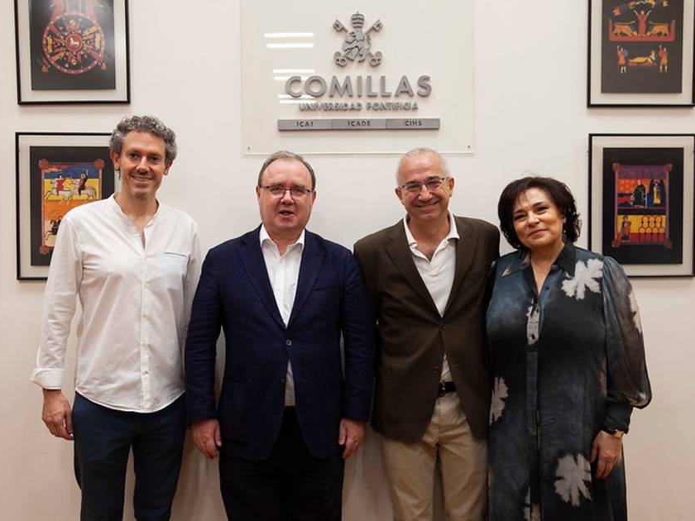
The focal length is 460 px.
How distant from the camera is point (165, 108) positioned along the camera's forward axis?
6.74ft

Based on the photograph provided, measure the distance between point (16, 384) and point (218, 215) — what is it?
120 cm

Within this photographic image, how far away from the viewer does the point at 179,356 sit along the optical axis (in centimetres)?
176

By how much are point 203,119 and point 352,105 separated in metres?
0.67

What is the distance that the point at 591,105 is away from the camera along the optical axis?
2107 millimetres

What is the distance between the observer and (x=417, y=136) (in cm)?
210

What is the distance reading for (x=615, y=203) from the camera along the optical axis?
212 centimetres

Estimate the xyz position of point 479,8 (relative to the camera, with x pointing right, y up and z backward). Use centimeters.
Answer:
(60, 114, -208)

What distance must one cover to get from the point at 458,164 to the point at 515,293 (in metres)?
0.74

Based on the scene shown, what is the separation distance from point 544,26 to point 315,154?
46.9 inches

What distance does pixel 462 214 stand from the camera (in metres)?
2.10

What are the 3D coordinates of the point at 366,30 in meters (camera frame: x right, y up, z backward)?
(0.08, 1.03, -2.06)

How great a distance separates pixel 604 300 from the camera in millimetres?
1537

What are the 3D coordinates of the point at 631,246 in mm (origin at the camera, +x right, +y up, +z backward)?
(1310, 67, -2131)

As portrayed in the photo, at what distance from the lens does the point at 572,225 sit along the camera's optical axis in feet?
5.66

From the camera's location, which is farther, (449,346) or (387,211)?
(387,211)

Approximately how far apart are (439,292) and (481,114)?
90 centimetres

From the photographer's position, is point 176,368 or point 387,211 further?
point 387,211

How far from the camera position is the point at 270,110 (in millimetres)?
2069

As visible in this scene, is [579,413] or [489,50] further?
[489,50]

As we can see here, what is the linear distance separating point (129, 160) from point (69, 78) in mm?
754
